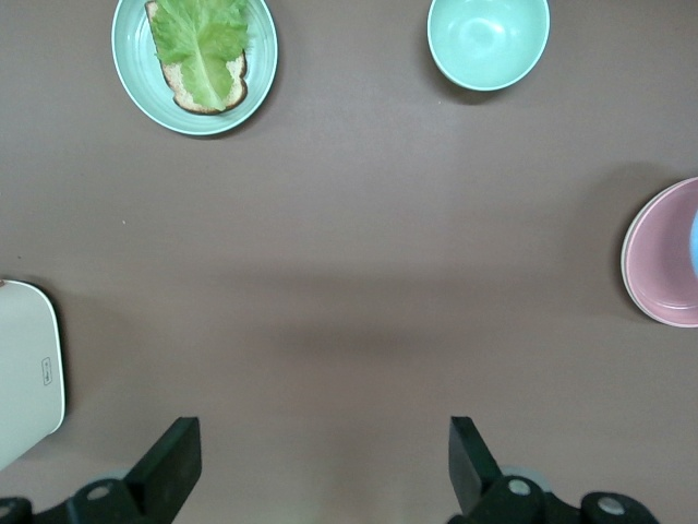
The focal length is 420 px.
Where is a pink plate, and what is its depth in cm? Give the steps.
Position in the image: (660, 278)
Edges: (659, 193), (659, 321)
Size in pixels = 321 - 193 = 128 px
Real size ≈ 16.6 cm
Distance from the camera = focal length * real size / size in pixels = 420 * 16.6 / 128 = 54.5 cm
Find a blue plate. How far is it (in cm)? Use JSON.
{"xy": [136, 62], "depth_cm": 52.1}
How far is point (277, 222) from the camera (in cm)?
56.2
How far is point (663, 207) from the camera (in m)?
0.525
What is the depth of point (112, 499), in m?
0.101
